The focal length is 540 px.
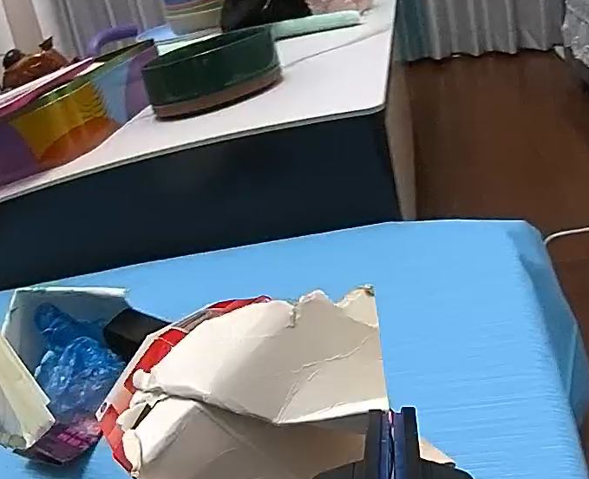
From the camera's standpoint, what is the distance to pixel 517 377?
263mm

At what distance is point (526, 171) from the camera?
1138 mm

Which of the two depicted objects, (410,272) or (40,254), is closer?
(410,272)

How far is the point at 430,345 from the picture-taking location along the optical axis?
0.994ft

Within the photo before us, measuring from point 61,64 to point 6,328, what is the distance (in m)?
0.42

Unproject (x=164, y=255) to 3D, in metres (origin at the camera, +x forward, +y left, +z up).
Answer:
(0.488, 0.122, -0.013)

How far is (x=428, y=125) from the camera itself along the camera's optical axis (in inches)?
59.63

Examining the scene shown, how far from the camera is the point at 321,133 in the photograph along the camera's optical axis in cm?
40.9

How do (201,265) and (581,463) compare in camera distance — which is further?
(201,265)

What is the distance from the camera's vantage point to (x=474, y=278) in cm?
34.6

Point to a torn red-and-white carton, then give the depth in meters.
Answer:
(251, 405), 0.121 meters

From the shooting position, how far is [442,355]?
29.3cm

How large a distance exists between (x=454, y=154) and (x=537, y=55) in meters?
1.04

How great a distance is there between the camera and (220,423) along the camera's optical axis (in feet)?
0.40

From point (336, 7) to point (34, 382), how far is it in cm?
82.5

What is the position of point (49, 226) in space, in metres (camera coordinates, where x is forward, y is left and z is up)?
(0.500, 0.250, 0.019)

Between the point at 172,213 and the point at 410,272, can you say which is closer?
the point at 410,272
